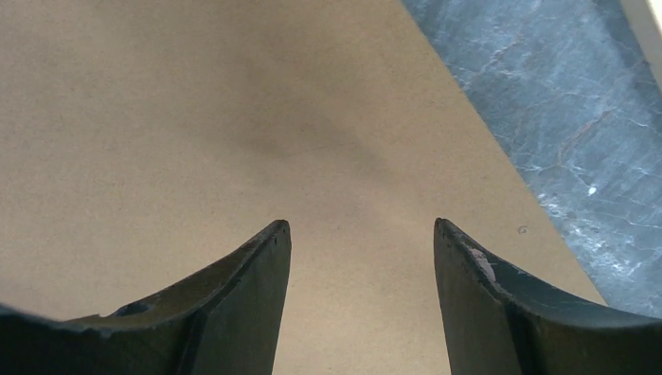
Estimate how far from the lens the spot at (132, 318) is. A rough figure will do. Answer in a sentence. That's 7cm.
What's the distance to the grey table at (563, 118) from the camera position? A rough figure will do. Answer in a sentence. That's 17cm.
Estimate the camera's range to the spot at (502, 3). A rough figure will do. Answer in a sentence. It's about 14cm away.
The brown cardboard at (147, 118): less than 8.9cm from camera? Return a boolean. false
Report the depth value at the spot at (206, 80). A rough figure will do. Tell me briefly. Around 17cm.
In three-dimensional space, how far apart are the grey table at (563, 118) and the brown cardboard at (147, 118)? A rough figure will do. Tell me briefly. Looks like 18cm.
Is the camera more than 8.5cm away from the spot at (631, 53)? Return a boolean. true
